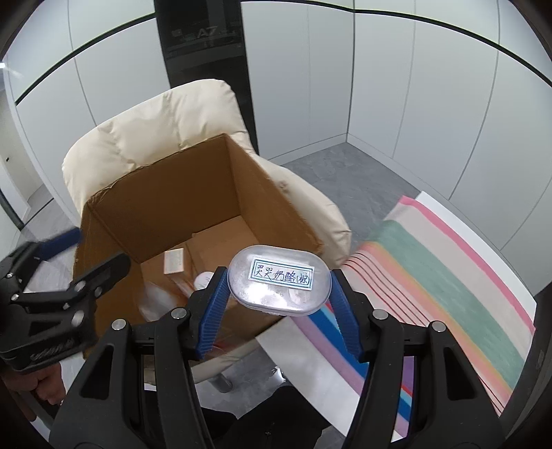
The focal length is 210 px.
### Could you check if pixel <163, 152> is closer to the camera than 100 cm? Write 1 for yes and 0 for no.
1

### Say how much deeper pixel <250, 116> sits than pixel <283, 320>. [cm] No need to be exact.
about 71 cm

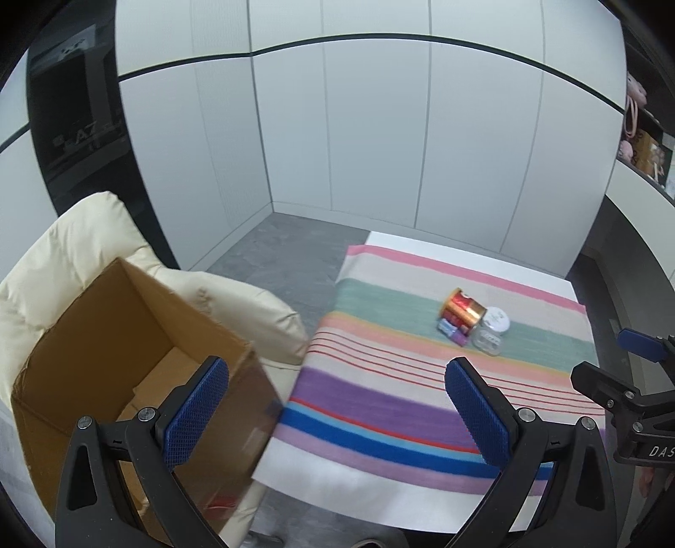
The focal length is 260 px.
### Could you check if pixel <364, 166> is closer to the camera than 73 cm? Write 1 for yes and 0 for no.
0

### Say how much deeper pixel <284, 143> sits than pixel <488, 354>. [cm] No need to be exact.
about 89 cm

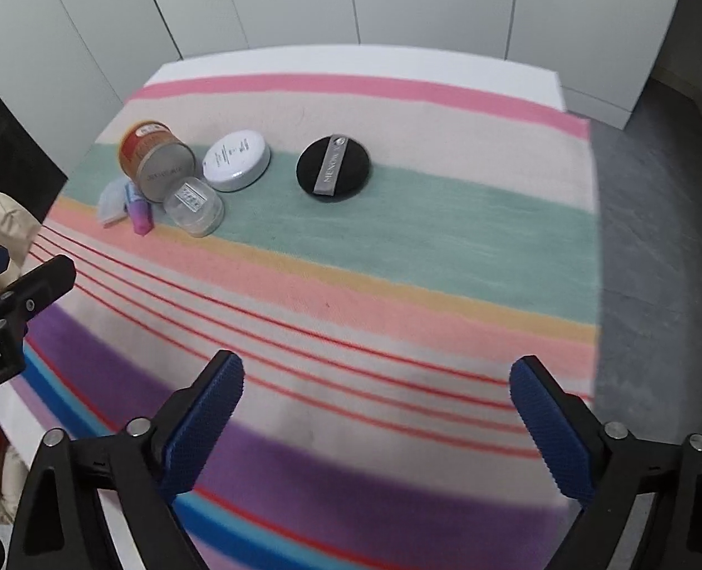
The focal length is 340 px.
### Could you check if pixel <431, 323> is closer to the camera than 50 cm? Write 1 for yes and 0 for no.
1

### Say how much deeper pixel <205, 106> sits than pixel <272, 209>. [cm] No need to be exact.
about 7 cm

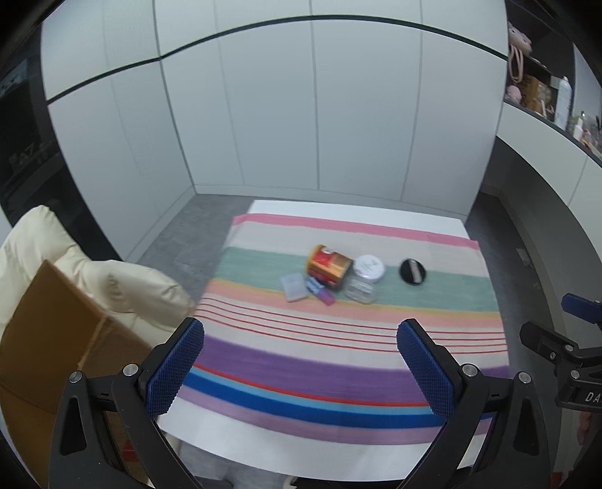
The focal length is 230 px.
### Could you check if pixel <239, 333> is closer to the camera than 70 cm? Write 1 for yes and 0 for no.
1

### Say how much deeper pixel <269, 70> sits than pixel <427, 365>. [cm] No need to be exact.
about 75 cm

